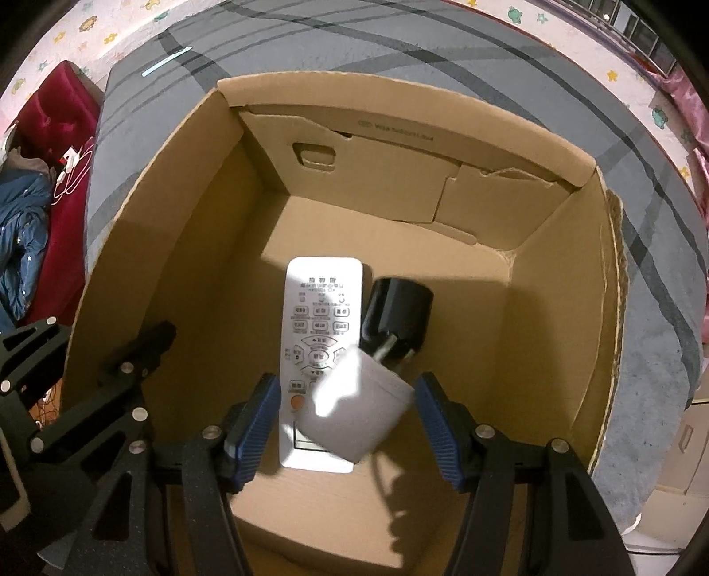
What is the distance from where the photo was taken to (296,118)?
125 mm

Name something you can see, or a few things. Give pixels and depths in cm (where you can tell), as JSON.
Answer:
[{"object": "white remote control", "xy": [319, 310], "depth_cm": 16.0}, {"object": "white plug charger", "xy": [359, 412]}, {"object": "open cardboard box", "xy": [443, 133], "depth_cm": 10.7}]

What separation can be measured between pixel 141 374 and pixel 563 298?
0.694 feet

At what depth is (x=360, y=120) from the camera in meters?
0.12

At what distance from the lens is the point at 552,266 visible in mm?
122

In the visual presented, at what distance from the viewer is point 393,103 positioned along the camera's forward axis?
101 mm

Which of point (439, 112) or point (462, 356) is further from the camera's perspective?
point (462, 356)

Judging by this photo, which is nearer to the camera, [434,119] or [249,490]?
[434,119]

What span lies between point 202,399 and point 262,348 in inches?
2.48

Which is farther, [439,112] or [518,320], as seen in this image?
[518,320]

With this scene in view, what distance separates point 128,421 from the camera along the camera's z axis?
7.3 cm

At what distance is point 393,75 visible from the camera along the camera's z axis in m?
0.27

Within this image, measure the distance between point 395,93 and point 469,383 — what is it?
0.17 metres

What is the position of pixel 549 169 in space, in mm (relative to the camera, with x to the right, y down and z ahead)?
(99, -68, 95)

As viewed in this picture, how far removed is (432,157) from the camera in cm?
12.9

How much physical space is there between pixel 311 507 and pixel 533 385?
0.16 m

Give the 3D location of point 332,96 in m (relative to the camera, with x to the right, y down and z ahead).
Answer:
(-0.009, -0.105, 0.106)

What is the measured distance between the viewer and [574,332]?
91mm
